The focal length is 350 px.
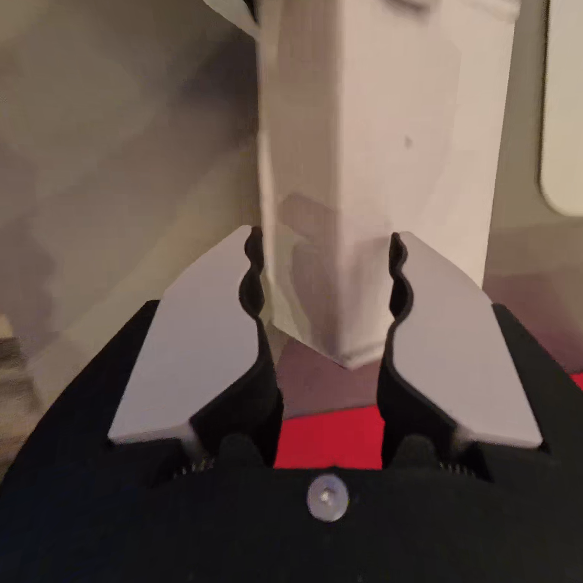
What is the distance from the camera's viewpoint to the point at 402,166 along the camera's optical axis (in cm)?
13.1

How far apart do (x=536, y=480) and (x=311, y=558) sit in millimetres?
37

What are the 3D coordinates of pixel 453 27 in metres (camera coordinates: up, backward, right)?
(0.107, -0.123, 0.066)

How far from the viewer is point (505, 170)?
0.208 meters

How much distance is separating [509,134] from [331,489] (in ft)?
0.777

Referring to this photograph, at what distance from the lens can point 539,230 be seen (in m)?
0.221

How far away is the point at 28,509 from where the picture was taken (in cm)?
5.9

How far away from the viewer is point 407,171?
13.3cm

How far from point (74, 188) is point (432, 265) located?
8.94 inches

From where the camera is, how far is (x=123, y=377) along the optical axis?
7.6 centimetres

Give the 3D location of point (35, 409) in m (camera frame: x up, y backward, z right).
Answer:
(-0.138, -0.474, -0.304)

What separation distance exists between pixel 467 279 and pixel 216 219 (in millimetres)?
175

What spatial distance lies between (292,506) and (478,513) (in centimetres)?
2.6

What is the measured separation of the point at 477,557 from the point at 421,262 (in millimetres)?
73

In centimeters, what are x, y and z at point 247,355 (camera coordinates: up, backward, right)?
(-1.3, -7.8, -0.9)

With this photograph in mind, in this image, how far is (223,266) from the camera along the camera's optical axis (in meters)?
0.105

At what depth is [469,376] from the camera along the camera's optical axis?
0.230 ft

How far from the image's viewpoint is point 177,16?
0.619 feet
